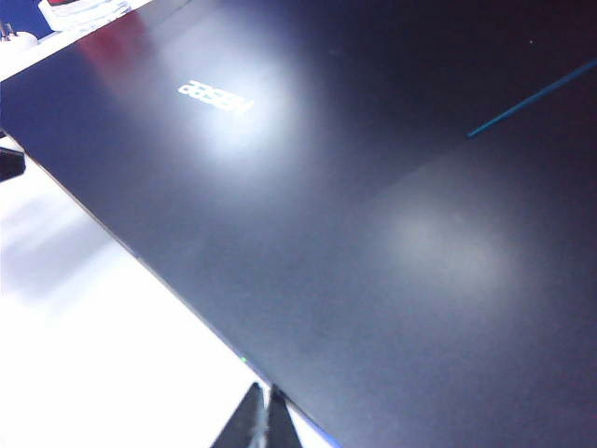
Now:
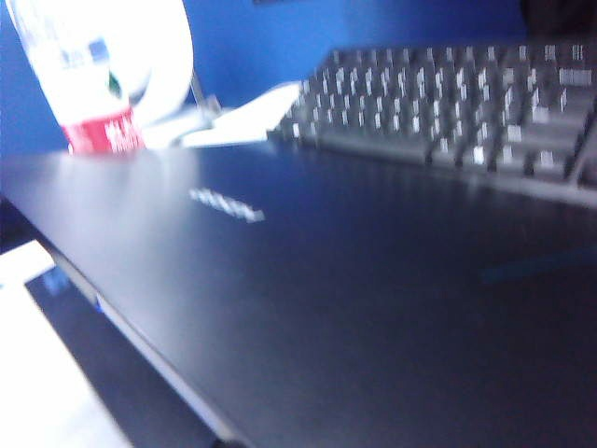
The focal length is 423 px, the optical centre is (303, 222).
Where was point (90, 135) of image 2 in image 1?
out of view
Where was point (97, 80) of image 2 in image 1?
out of view
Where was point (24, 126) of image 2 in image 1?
out of view
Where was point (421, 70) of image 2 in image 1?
out of view
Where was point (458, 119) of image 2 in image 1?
out of view
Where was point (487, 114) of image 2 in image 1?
out of view
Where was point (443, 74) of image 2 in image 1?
out of view
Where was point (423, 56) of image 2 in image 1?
out of view
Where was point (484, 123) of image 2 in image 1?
out of view
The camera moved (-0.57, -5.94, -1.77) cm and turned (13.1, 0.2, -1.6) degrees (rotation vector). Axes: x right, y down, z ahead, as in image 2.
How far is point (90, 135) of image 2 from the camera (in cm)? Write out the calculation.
Match in image 1: out of view, so can't triangulate
Estimated depth ≈ 38.4 cm
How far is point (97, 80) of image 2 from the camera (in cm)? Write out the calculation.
Match in image 1: out of view, so can't triangulate
Estimated depth ≈ 37.8 cm
